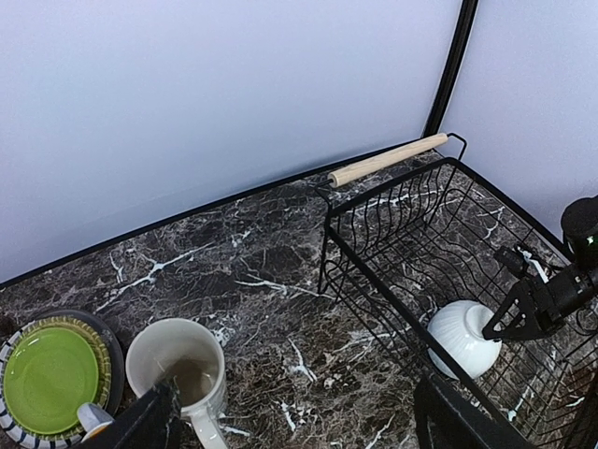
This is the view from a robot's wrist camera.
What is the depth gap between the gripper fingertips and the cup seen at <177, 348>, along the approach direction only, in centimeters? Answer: 17
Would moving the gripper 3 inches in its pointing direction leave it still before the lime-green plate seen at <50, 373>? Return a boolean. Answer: True
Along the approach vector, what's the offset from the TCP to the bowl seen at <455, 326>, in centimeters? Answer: 21
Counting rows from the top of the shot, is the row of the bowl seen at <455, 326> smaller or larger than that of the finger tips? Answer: Smaller
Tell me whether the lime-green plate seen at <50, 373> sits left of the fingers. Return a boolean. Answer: True
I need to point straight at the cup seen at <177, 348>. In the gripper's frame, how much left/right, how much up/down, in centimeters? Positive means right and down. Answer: -12, 16
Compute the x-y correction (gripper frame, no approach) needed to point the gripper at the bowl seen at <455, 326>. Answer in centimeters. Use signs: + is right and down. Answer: 21, 18
